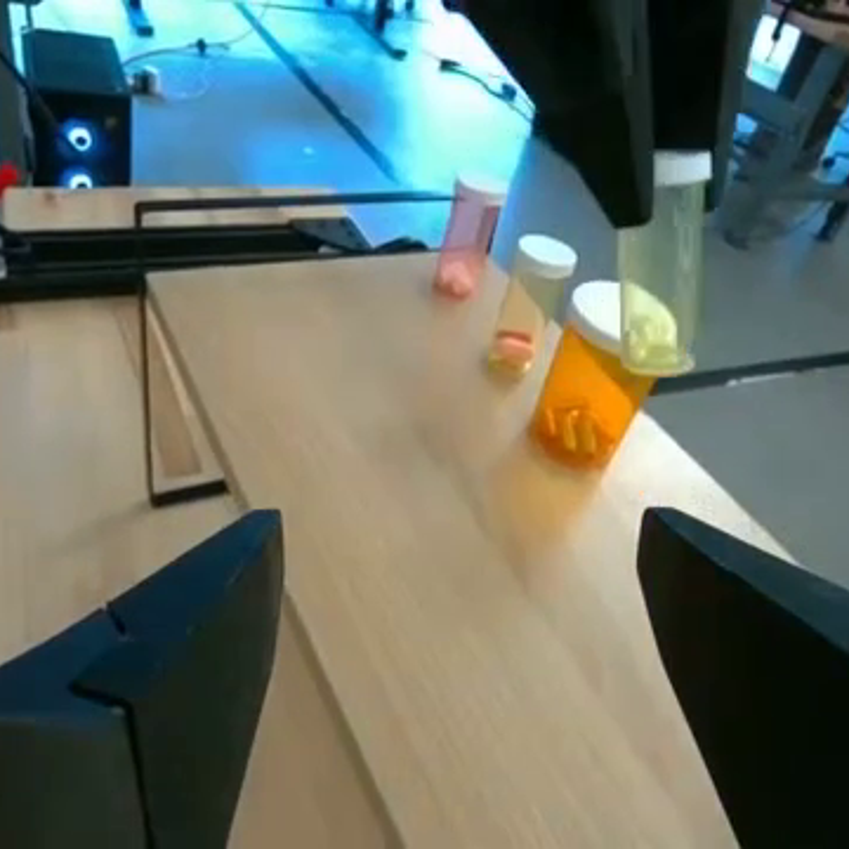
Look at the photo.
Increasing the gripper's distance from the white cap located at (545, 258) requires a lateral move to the left.
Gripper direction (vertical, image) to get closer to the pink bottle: up.
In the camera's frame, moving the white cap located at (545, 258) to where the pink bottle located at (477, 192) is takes 0.025 m left, 0.042 m up and 0.046 m forward.
